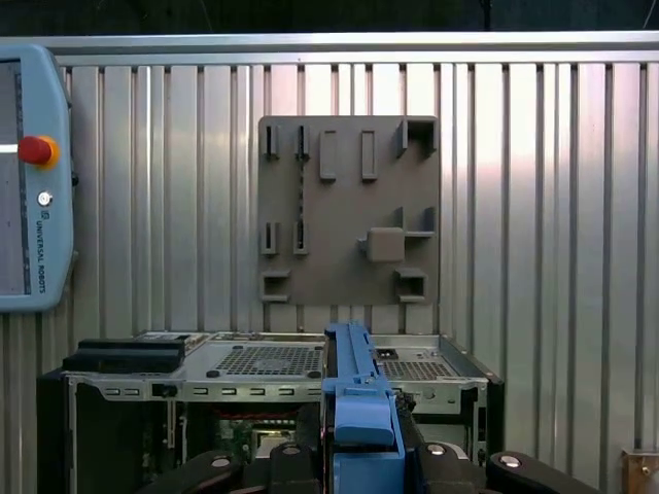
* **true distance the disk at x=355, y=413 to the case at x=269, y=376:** 213 mm.
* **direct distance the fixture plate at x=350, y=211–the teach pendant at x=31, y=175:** 351 mm.
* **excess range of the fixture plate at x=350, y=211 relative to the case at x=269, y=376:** 143 mm.
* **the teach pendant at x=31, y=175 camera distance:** 437 mm.
